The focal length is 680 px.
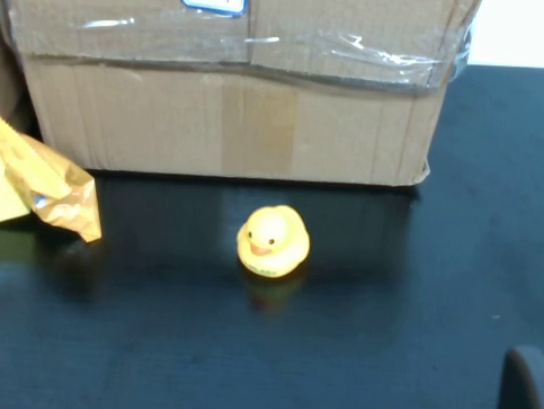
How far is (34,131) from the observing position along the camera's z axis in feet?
1.768

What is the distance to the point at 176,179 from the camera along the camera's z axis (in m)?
0.522

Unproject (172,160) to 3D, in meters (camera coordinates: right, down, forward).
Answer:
(-0.074, -0.033, 0.513)

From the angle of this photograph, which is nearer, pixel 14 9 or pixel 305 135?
pixel 14 9

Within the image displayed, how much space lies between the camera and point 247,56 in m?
0.442

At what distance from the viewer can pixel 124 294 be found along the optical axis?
0.434 metres

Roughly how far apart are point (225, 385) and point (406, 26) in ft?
0.788

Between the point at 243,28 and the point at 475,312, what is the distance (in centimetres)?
23.3

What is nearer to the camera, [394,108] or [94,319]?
[94,319]

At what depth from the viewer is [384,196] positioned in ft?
1.711

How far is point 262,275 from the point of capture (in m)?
0.449

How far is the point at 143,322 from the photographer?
0.419 meters

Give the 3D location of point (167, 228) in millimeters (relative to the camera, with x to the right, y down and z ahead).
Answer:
(-74, 17, 482)

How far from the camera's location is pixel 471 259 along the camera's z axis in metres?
0.476

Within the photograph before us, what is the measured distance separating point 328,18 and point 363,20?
21 millimetres

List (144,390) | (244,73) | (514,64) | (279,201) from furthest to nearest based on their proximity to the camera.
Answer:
(514,64)
(279,201)
(244,73)
(144,390)

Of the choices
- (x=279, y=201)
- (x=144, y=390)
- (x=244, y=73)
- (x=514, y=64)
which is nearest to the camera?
(x=144, y=390)

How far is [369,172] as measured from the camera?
51.5 cm

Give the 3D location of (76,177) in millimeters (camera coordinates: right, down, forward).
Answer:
(-128, -18, 451)

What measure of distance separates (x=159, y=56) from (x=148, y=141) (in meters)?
0.076

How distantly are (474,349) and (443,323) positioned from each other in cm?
2.5

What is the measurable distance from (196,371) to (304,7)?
226 millimetres

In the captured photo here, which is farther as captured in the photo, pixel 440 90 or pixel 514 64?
pixel 514 64
